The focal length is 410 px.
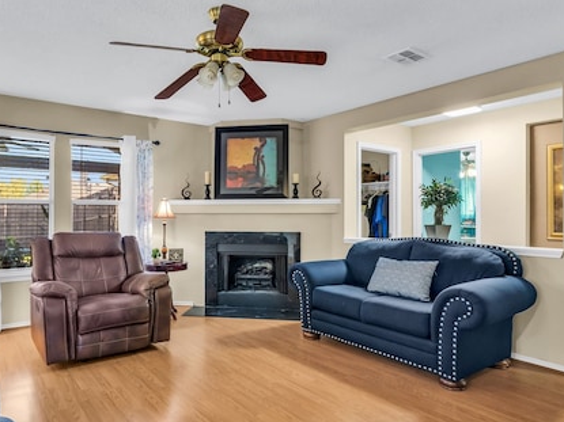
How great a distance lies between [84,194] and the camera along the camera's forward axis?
4.69 metres

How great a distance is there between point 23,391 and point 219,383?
134 centimetres

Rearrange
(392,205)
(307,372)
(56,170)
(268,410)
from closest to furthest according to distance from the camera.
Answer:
(268,410) → (307,372) → (56,170) → (392,205)

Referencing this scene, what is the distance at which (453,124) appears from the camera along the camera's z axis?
560 centimetres

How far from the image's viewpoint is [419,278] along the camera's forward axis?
12.0 feet

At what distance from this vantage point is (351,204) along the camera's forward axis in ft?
16.8

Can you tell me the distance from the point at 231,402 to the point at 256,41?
2.46m

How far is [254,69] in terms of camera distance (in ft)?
11.8

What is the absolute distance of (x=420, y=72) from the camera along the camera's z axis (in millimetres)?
3747

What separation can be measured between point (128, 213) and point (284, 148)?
212 cm

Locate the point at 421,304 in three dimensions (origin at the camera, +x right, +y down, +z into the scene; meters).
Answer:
(1.10, 0.75, 3.41)

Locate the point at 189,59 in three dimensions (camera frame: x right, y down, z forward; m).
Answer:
(-0.74, -1.22, 3.27)

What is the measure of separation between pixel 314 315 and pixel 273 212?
162 cm

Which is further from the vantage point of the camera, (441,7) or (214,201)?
(214,201)

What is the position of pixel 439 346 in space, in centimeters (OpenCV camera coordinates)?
(110, 96, 304)

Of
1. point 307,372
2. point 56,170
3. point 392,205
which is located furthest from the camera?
point 392,205

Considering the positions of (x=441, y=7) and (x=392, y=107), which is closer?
(x=441, y=7)

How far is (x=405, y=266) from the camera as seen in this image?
150 inches

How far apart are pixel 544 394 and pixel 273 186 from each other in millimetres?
3381

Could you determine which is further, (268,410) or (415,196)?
(415,196)

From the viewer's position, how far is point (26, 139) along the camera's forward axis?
13.9ft

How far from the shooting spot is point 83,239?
387 centimetres

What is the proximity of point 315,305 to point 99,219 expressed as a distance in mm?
2769
